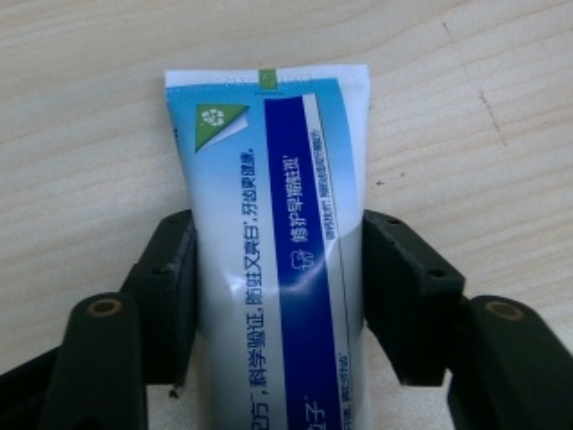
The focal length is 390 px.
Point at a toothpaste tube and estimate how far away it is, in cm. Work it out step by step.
Position in the image: (269, 124)
Edge pixels: (199, 248), (360, 248)
Span in pixels = 360 - 199 = 161 px
Physical span ≈ 3.6 cm
Depth = focal length × physical span / span in pixels = 390 × 3.6 / 161 = 8.7 cm
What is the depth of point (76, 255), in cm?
11.1
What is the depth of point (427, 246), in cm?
7.7
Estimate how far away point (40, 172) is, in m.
0.115
